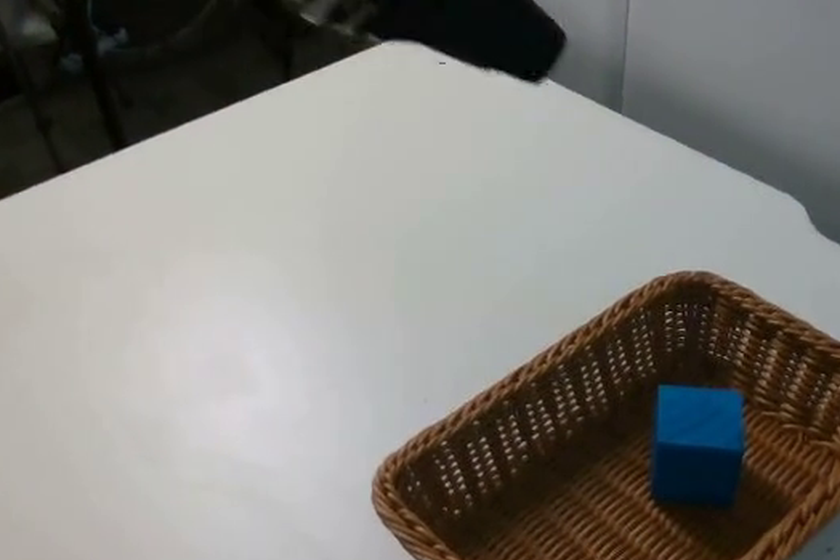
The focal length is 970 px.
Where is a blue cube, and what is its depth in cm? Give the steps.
Pixel: (698, 422)
Edge pixels: (694, 504), (702, 389)
Apparent span = √((702 - 694)² + (504 - 389)²) = 115 px
Physical span ≈ 7.2 cm
Distance = focal length · physical span / apparent span = 970 · 7.2 / 115 = 60.7 cm
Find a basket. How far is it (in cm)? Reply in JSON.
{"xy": [520, 498], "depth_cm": 61.8}
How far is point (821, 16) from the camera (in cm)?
81.5
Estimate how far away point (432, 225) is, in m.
0.84
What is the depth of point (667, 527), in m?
0.60
